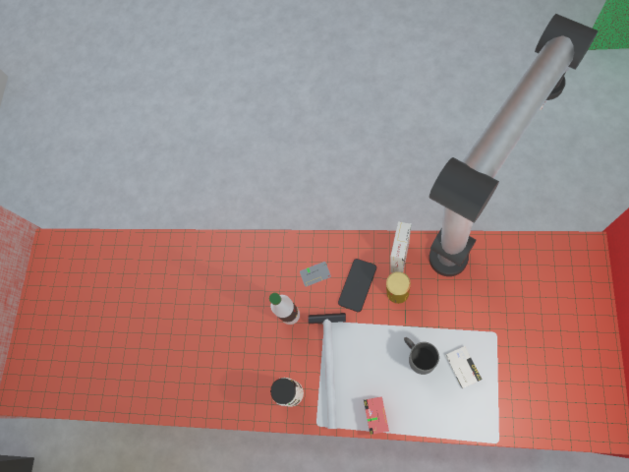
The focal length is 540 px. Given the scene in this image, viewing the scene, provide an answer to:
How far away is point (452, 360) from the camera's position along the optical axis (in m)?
1.492

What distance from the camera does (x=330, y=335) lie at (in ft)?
5.108

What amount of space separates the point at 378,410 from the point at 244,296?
52.3 cm

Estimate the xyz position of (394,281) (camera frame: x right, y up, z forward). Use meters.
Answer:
(0.220, -0.126, 1.483)

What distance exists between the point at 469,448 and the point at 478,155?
168.5 centimetres

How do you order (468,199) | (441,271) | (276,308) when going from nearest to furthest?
(468,199) → (276,308) → (441,271)

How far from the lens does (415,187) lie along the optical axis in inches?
105.11

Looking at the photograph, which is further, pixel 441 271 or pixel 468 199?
pixel 441 271

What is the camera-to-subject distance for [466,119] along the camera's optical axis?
275.2 centimetres

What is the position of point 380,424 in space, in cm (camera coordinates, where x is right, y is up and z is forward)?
(17.7, -50.2, 143.6)

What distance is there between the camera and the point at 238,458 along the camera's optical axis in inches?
93.26

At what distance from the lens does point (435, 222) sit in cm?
259.7

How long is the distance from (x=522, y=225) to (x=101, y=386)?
1.927 m

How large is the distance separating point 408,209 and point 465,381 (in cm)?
127.9

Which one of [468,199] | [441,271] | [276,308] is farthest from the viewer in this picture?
[441,271]

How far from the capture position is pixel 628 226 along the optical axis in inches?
56.12

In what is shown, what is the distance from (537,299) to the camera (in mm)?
1536

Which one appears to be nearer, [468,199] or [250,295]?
[468,199]

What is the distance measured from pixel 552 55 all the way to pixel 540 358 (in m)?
0.814

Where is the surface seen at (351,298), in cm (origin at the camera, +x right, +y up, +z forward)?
(10.9, -18.5, 159.9)

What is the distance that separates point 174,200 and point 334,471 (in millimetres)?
1543

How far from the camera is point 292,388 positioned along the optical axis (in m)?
1.419
